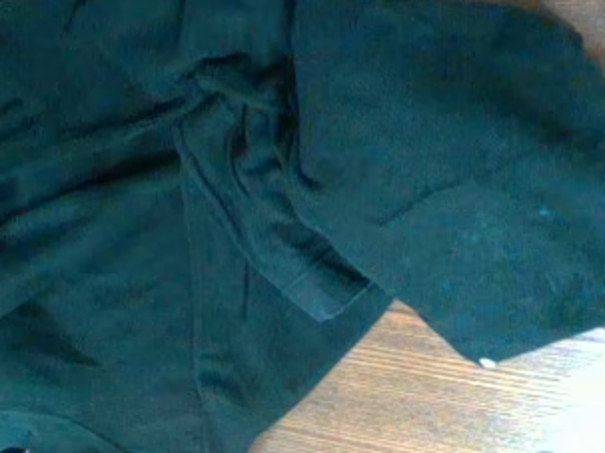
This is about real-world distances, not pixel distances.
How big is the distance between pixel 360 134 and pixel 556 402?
5.91 inches

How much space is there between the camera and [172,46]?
0.974ft

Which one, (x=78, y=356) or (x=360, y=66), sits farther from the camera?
(x=78, y=356)

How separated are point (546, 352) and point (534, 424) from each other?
3.5 centimetres

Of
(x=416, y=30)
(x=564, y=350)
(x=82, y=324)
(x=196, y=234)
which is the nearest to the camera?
(x=416, y=30)

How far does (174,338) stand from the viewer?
34.3 cm

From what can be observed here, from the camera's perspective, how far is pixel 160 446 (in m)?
0.361

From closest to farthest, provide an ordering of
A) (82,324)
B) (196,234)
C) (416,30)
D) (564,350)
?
(416,30) → (564,350) → (196,234) → (82,324)

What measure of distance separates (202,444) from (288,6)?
0.230 m

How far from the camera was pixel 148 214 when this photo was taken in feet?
1.088

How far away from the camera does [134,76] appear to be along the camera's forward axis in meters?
0.311

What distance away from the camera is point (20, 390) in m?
0.366

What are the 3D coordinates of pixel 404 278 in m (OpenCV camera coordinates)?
(0.039, 0.020, 0.250)

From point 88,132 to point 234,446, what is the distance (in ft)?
0.593

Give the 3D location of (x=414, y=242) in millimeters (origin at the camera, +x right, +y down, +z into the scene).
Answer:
(41, 6, 244)

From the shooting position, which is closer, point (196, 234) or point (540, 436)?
point (540, 436)

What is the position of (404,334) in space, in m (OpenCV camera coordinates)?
(0.047, 0.050, 0.303)

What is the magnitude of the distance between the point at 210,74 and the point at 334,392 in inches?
6.45

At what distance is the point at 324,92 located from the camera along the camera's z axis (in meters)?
0.249

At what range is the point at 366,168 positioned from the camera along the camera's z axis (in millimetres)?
245

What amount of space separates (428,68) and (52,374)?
27.0 centimetres

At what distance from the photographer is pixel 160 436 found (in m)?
0.360

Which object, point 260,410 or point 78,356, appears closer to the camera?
point 260,410
